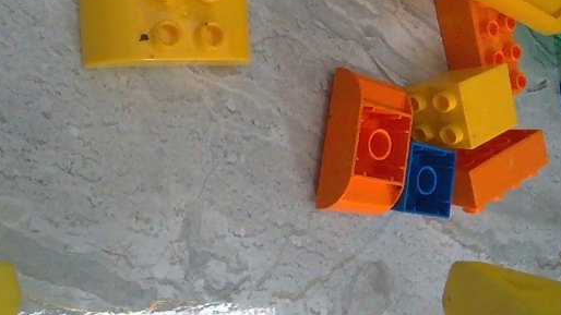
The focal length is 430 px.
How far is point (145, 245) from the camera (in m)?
0.158
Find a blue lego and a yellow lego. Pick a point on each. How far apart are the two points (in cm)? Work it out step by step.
Blue lego: at (429, 183), depth ≈ 19.5 cm
Yellow lego: at (145, 14), depth ≈ 13.8 cm
Gap in the image plane ≈ 13.5 cm
Depth gap = 19.5 − 13.8 = 5.7 cm
Straight-line distance = √(gap in the image plane² + depth gap²) = √(13.5² + 5.7²) = 14.7 cm
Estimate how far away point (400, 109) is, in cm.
18.7
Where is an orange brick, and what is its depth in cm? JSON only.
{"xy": [492, 168], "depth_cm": 20.2}
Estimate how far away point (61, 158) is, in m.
0.145
